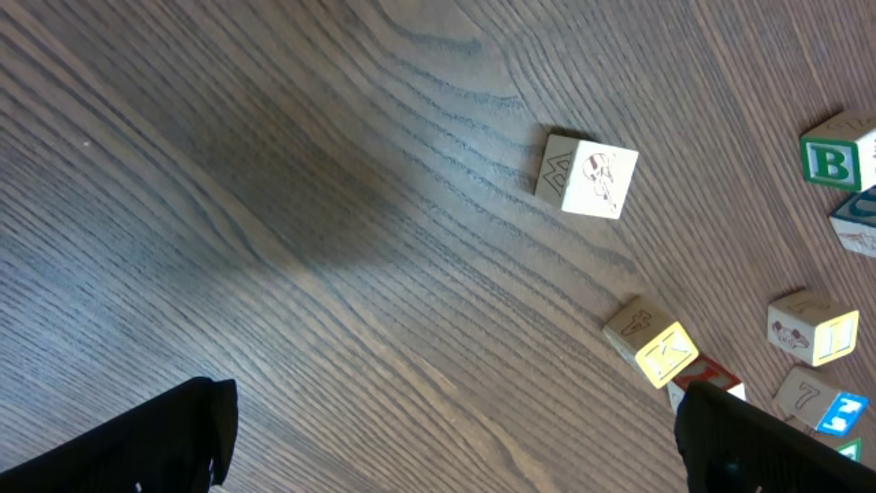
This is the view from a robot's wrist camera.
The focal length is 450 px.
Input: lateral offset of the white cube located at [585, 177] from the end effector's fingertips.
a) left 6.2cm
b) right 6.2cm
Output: b) right 6.2cm
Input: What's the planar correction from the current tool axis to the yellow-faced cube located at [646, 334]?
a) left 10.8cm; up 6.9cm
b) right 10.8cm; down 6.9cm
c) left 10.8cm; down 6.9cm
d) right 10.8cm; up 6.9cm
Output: b) right 10.8cm; down 6.9cm
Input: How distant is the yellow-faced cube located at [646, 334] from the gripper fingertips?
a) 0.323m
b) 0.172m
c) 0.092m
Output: b) 0.172m
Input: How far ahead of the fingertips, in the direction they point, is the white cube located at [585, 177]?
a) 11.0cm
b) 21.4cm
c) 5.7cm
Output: a) 11.0cm
